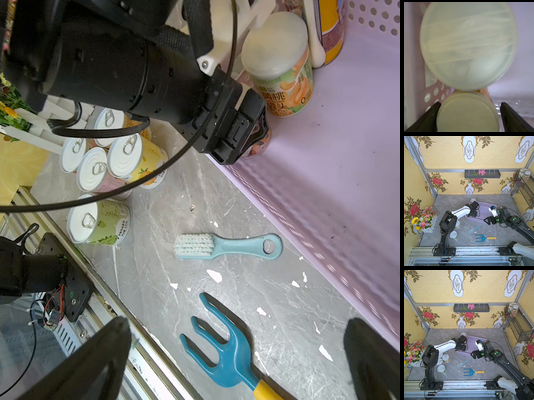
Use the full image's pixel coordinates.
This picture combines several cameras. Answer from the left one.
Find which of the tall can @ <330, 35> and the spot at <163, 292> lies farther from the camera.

spot at <163, 292>

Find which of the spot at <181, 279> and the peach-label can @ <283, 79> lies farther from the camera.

spot at <181, 279>

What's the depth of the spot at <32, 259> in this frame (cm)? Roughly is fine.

44

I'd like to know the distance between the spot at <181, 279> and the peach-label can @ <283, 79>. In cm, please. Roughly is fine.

29

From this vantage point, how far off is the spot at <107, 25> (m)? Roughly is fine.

0.14

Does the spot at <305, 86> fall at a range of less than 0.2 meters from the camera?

No

